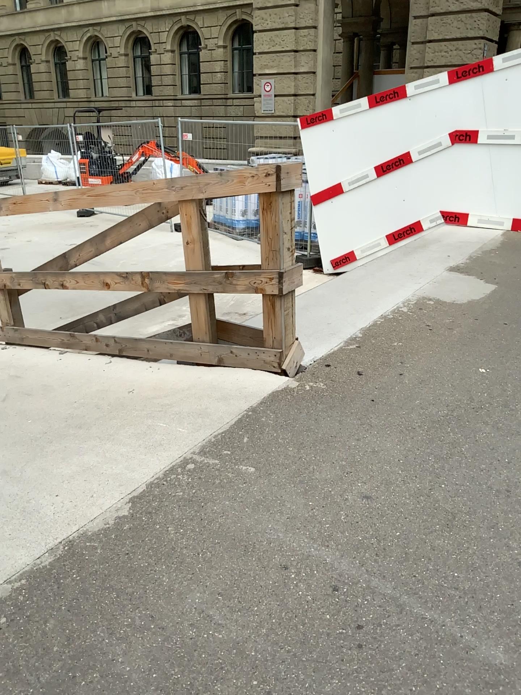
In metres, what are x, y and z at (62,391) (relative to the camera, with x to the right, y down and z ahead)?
(-1.14, 0.26, 3.31)

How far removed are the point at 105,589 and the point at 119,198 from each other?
233 centimetres

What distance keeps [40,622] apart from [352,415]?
161cm

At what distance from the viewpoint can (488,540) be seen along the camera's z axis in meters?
2.00

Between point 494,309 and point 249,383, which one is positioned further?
point 494,309

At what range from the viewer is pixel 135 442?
2.57 metres

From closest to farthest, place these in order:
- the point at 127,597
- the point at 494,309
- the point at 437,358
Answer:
1. the point at 127,597
2. the point at 437,358
3. the point at 494,309

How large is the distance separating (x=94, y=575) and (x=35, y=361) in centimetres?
246

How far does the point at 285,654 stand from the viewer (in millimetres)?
1576

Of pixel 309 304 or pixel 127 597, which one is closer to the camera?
pixel 127 597

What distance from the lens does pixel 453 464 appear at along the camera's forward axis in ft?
7.92

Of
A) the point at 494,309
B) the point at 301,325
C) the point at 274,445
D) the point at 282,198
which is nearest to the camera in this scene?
the point at 274,445

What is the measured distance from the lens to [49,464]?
2.44 m

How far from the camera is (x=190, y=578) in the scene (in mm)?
1822

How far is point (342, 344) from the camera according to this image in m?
3.54

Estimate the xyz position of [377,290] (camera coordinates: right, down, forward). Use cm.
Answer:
(91, -43, 456)

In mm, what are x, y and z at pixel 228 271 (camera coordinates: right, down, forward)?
(-184, -403, 3148)

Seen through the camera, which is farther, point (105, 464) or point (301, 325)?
point (301, 325)

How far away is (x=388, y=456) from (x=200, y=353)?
1373mm

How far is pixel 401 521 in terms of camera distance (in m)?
2.08

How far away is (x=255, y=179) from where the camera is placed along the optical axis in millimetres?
2885

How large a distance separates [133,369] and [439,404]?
5.93 ft

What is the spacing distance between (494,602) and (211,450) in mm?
1225
